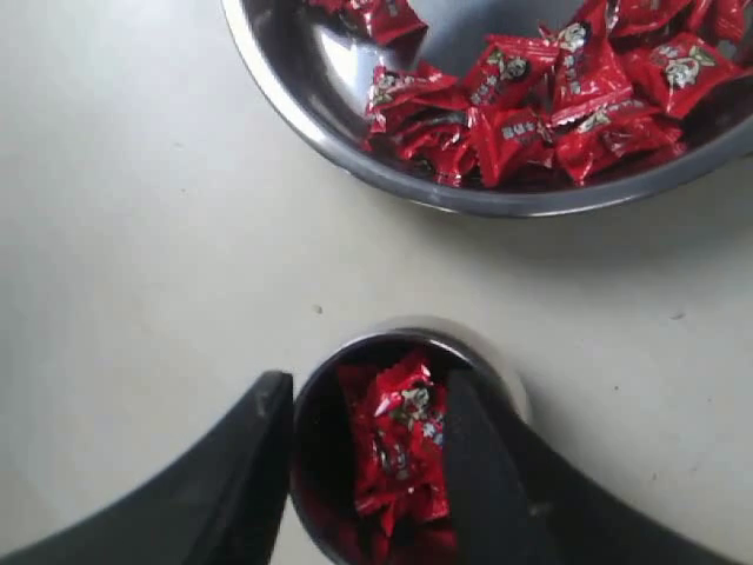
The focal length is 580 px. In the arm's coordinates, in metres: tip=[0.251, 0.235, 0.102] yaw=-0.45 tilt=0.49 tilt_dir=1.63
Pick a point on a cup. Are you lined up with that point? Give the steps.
Cup: at (412, 333)
Where the gripper would land: (410, 381)
Error right in the image ~ 0.001 m
Error up in the image ~ 0.014 m
Image right, in the arm's axes = (cos(yaw), sin(yaw)) = (cos(-0.45), sin(-0.45)) = (0.900, -0.435)
Image up, in the arm's axes = (-sin(yaw), cos(yaw)) = (0.435, 0.900)
Move = error right * image right + error up * image up = 0.001 * (0.900, -0.435) + 0.014 * (0.435, 0.900) = (0.007, 0.012) m
Target = tip + move = (0.251, 0.235) + (0.007, 0.012) = (0.258, 0.247) m
Length of the move = sqrt(0.007**2 + 0.012**2) = 0.014 m
Lined up (within 0.02 m)? 0.014 < 0.02, so yes
